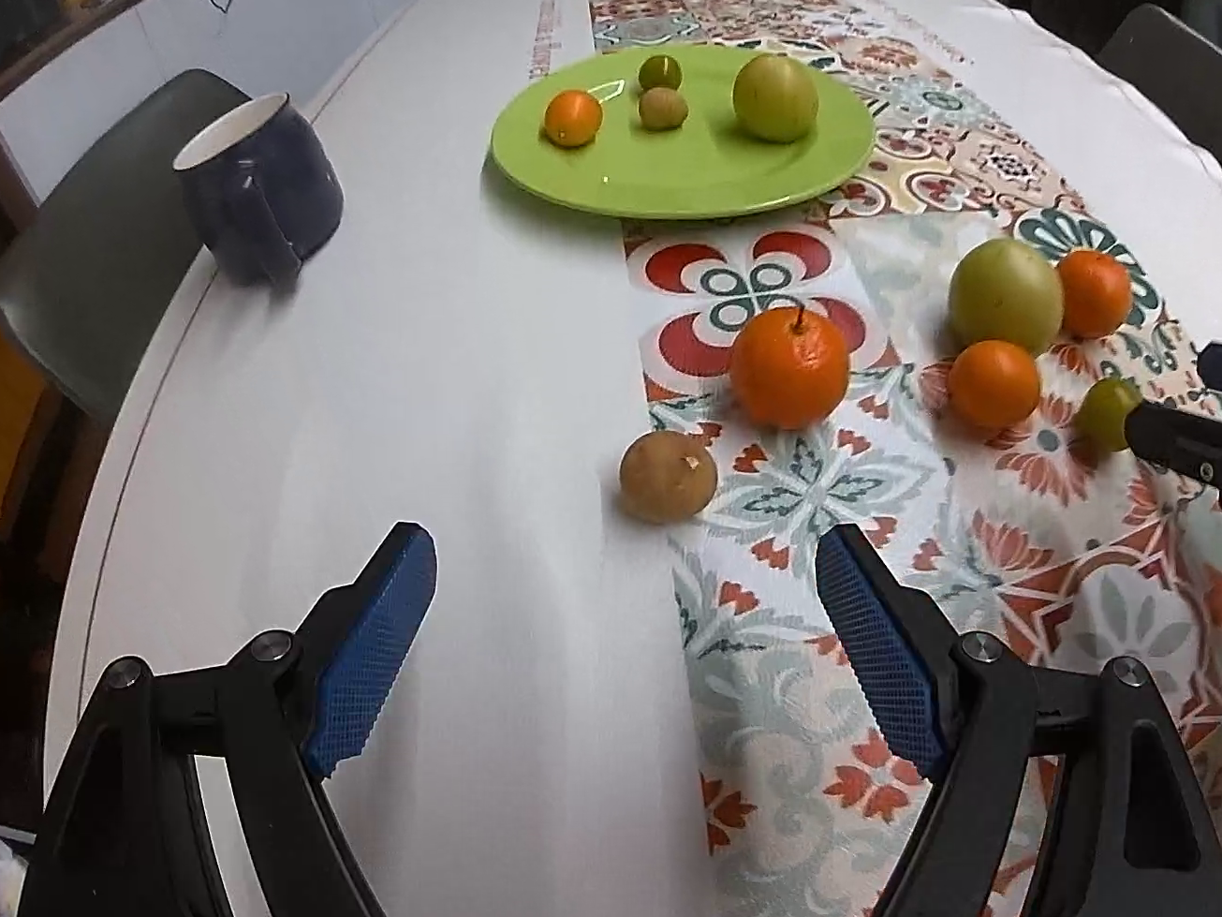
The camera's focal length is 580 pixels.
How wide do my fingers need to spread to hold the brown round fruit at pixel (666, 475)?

approximately 3 centimetres

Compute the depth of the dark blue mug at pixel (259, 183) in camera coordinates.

approximately 24 centimetres

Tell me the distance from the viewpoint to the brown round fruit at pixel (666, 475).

approximately 16 centimetres

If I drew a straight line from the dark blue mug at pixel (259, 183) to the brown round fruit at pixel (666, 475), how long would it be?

approximately 25 centimetres

